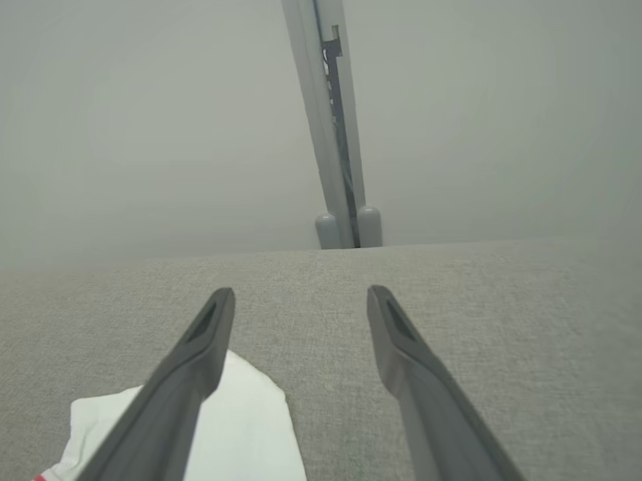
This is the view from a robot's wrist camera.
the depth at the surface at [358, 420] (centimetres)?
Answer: Approx. 15.7 centimetres
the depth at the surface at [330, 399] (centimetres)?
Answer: Approx. 16.9 centimetres
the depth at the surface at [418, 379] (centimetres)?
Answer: Approx. 7.3 centimetres
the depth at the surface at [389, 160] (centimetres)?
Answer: Approx. 51.6 centimetres
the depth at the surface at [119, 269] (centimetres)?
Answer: Approx. 34.1 centimetres
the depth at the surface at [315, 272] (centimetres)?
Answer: Approx. 26.8 centimetres
